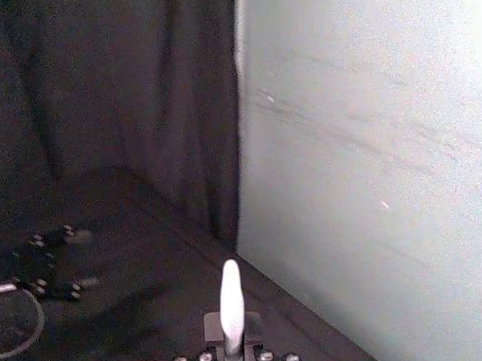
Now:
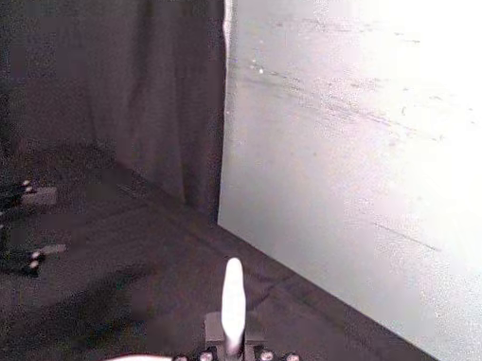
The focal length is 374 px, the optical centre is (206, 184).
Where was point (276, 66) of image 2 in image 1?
[284, 96]
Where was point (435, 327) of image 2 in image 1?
[429, 334]
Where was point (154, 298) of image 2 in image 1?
[169, 315]
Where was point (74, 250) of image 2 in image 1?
[107, 271]
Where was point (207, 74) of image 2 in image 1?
[223, 102]
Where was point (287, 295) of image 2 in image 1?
[276, 313]
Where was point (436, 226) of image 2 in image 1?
[426, 246]
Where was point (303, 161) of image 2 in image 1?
[310, 181]
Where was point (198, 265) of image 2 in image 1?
[206, 286]
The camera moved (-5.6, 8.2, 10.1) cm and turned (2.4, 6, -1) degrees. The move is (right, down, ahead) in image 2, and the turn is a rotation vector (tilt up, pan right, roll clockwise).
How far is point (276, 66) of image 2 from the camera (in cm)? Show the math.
Match in image 1: (284, 96)
Lens distortion: small
Without the rotation = (284, 96) rotated by (-2.4, -6, 1) degrees = (245, 115)
Disparity in y = 115 - 66 = 49 px
Pixels from centre = 115 - 184 = -69 px
Depth = (focal length * move down - pixels from centre * move ahead) / disparity = (374 * 8.2 - (-69) * 10.1) / 49 = (3066.8 - (-696.9)) / 49 = 3763.7 / 49 = 76.8 cm
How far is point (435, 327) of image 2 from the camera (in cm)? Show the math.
Match in image 1: (429, 334)
Lens distortion: small
Without the rotation = (429, 334) rotated by (-2.4, -6, 1) degrees = (380, 347)
Disparity in x = 380 - 435 = -55 px
Pixels from centre = 380 - 206 = 174 px
Depth = (focal length * move right - pixels from centre * move ahead) / disparity = (374 * (-5.6) - 174 * 10.1) / (-55) = (-2094.4 - 1757.4) / (-55) = -3851.8 / (-55) = 70.0 cm
